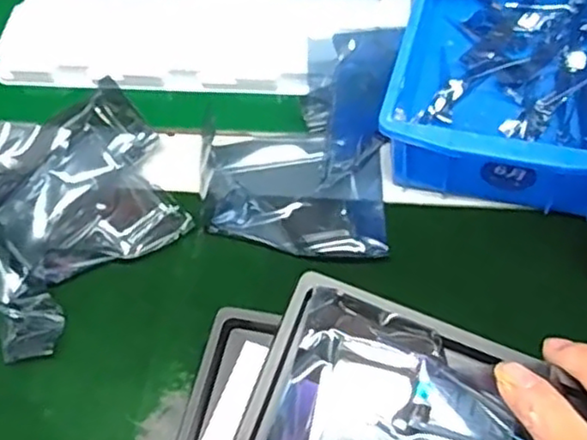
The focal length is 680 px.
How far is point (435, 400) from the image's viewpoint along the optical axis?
252mm

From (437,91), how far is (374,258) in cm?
11.8

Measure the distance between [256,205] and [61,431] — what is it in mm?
151

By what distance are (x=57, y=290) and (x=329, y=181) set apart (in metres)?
0.161

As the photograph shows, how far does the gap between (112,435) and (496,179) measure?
23.4cm

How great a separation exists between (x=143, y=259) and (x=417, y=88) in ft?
0.635

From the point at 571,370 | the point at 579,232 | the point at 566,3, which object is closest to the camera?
the point at 571,370

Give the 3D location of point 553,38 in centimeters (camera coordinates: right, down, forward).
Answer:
(17.0, -11.9, 42.7)

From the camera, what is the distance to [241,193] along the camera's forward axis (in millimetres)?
398

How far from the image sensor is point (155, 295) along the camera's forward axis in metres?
0.377

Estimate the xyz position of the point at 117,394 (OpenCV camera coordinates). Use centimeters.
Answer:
(-8.8, 8.7, 35.4)

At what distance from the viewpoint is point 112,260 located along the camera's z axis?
38.7 cm

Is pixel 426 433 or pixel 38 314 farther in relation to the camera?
pixel 38 314

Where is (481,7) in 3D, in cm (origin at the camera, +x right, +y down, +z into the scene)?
(12.7, -14.5, 44.8)

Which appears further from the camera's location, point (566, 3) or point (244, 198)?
point (566, 3)

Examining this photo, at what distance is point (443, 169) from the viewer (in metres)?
0.364

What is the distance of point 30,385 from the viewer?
1.174ft

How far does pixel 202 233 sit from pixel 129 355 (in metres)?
0.076

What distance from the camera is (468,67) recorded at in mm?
421

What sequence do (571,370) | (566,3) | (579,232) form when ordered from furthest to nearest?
(566,3), (579,232), (571,370)

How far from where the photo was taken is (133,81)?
1.481 feet

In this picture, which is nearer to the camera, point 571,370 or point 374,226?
point 571,370

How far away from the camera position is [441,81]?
1.357 feet
